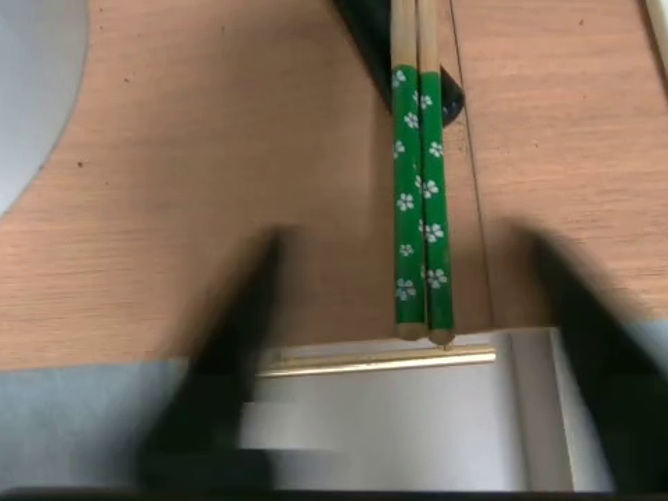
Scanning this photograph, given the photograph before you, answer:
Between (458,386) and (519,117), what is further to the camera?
(458,386)

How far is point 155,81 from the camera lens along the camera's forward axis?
0.159 meters

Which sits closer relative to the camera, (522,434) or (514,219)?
(514,219)

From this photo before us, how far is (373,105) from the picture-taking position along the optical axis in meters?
0.148

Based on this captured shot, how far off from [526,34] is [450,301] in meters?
0.100

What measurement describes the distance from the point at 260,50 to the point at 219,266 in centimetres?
7.5

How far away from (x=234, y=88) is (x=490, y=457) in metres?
0.459

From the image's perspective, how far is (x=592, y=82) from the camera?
0.460ft

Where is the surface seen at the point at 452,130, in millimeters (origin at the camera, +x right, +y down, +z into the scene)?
(38, -38, 142)

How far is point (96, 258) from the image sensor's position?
0.480ft

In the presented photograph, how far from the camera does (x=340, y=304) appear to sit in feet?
0.444

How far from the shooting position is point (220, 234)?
143 mm

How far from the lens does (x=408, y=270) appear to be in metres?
0.115

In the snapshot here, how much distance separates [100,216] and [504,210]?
12.5 centimetres

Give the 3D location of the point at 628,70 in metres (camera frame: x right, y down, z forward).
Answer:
(0.096, -0.059, 0.140)

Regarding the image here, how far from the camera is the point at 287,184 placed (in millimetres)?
145

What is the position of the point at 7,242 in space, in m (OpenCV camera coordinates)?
(-0.100, -0.002, 0.151)

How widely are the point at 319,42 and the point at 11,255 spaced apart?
0.389 feet

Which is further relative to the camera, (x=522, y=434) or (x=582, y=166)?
(x=522, y=434)

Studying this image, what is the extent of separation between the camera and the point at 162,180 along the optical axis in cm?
15.0

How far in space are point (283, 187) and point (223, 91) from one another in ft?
0.132
